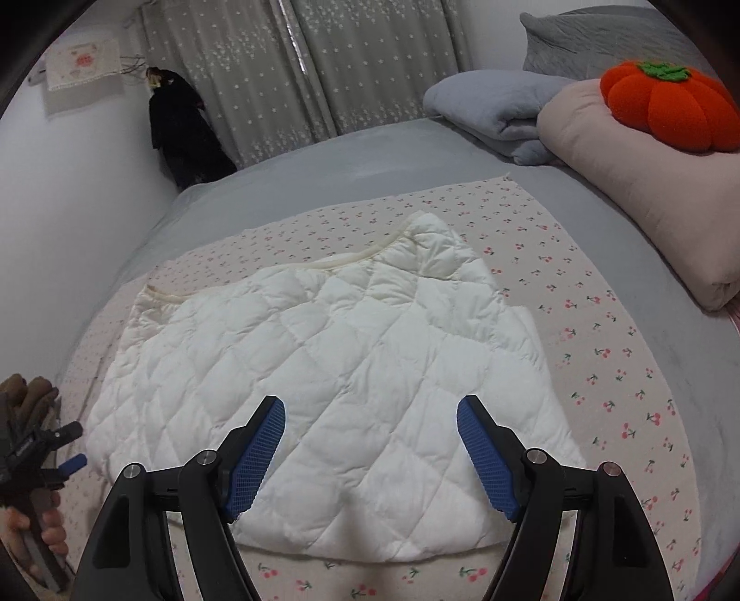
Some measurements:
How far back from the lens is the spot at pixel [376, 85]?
1.59 m
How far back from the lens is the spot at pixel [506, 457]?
0.07 m
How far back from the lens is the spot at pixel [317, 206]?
0.56 m
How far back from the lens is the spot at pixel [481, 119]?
0.53 m
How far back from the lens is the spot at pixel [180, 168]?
1.57 m
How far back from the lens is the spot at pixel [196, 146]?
1.54 m
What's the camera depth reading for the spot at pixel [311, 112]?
1.68 m
